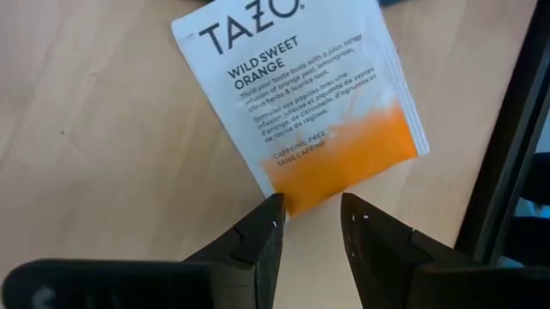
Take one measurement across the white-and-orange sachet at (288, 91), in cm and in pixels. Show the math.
Actual size ≈ 7.3 cm
Edges: (221, 123), (393, 43)
Apparent size = √((393 - 221)² + (123 - 43)²) = 190 px
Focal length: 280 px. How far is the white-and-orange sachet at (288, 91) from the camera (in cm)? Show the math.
Distance = focal length · actual size / apparent size = 280 · 7.3 / 190 = 10.8 cm
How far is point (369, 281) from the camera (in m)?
0.076
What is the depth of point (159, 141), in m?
0.090
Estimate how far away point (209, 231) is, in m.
0.097
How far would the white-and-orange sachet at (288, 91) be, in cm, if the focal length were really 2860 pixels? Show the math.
Distance = focal length · actual size / apparent size = 2860 · 7.3 / 190 = 109.9 cm
